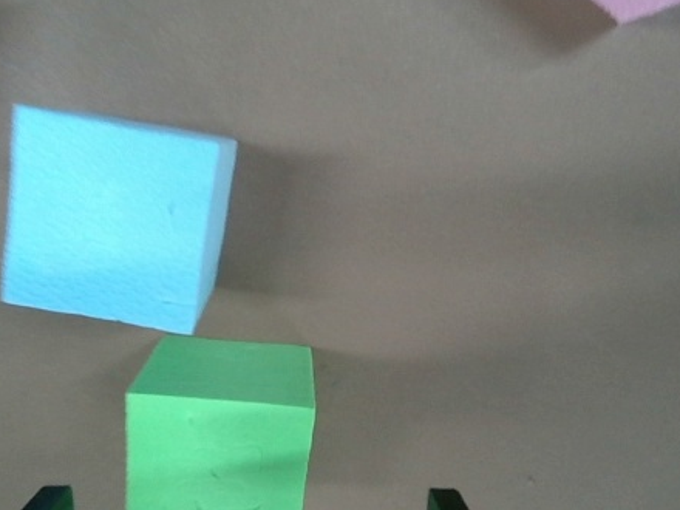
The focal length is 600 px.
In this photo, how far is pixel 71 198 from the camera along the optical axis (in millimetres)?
171

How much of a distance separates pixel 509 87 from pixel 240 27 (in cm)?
10.4

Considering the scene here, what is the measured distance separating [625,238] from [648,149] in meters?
0.04

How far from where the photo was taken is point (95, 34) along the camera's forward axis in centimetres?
22.0

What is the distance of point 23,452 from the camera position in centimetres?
24.8

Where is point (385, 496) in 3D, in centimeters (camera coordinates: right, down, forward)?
(2.0, 11.0, 26.7)

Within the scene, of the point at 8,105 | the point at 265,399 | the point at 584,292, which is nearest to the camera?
the point at 265,399

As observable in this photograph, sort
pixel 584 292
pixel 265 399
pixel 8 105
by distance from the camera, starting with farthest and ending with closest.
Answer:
1. pixel 584 292
2. pixel 8 105
3. pixel 265 399

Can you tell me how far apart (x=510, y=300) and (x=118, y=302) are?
0.517 ft

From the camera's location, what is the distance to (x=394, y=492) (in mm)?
267

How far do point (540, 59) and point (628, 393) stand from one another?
0.15 meters

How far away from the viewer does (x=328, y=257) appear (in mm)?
244

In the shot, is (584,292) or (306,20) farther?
(584,292)

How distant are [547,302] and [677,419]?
0.273 ft

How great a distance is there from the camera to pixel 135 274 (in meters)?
0.18

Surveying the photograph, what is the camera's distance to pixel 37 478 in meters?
0.25

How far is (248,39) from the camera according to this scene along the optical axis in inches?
8.86

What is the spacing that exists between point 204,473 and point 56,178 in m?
0.10

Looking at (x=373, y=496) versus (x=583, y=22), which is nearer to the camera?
(x=583, y=22)

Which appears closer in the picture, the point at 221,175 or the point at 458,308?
the point at 221,175

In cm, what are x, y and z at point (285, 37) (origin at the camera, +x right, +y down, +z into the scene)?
(-2.1, -8.0, 22.6)

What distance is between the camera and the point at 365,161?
23.8cm

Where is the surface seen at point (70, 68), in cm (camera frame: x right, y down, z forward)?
(-10.1, -7.0, 22.1)
